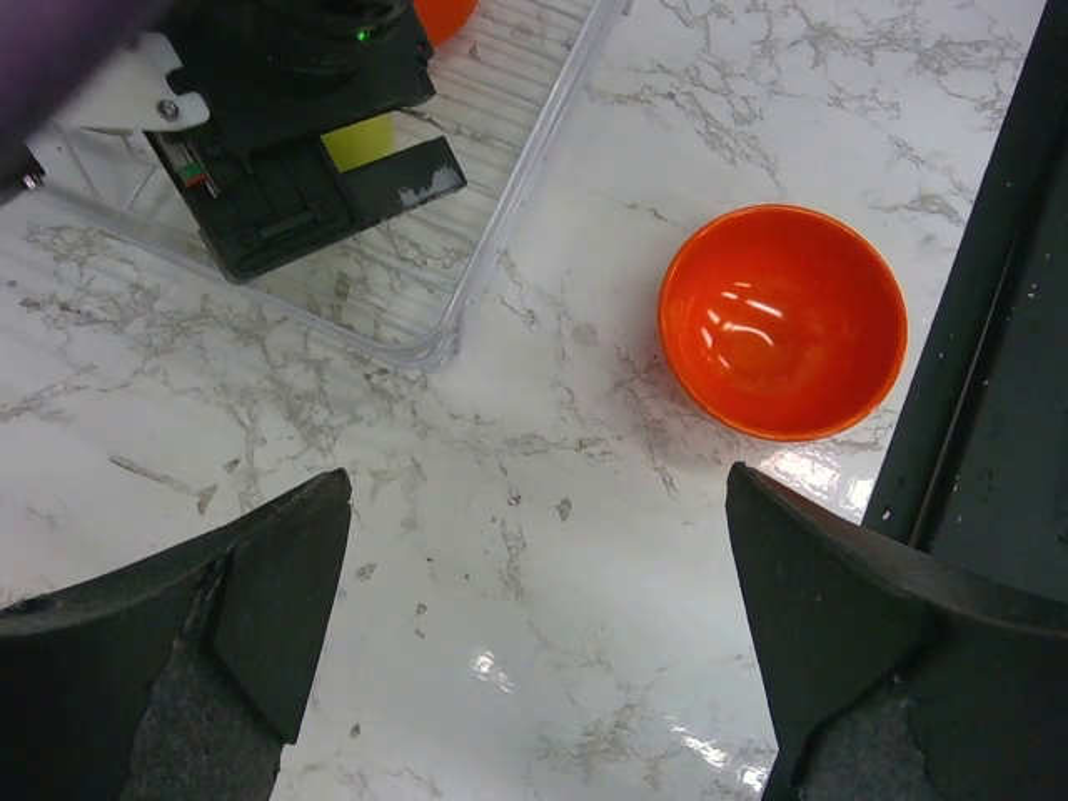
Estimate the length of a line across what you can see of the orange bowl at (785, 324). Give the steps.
Actual size ≈ 10.9 cm
Edges: (782, 206), (782, 439)
Size in pixels = 439 - 206 = 233 px
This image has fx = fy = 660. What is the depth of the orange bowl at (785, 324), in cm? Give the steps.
Depth = focal length · actual size / size in pixels = 660 · 10.9 / 233 = 30.9 cm
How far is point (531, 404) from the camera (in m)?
0.343
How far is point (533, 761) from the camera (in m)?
0.307
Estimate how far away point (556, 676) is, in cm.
31.5
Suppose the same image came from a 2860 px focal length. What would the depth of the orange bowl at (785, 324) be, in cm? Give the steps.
Depth = focal length · actual size / size in pixels = 2860 · 10.9 / 233 = 133.8 cm
